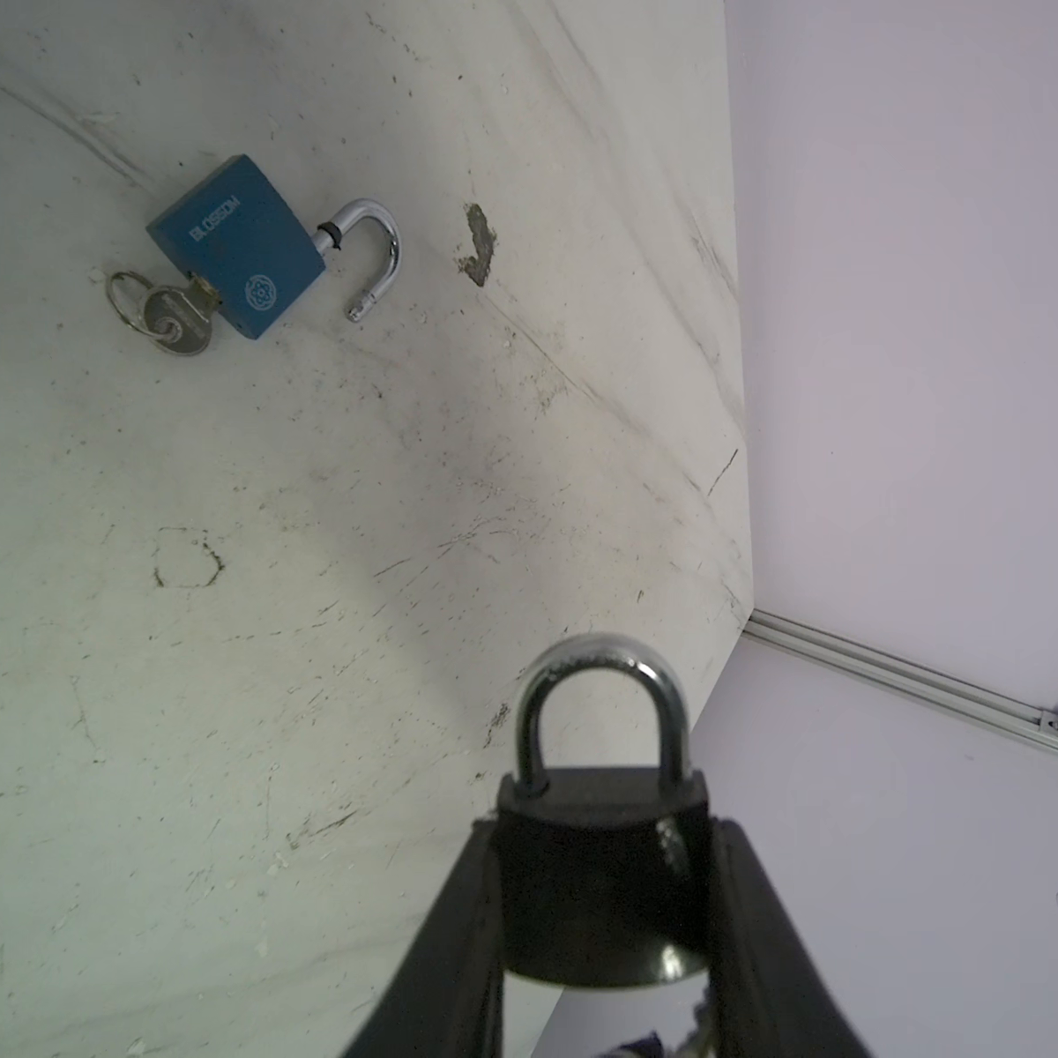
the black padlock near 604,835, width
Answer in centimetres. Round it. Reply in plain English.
The width across the black padlock near 604,835 works out to 3cm.
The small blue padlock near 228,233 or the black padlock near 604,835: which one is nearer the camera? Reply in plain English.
Looking at the small blue padlock near 228,233 and the black padlock near 604,835, what sits nearer the lens is the black padlock.
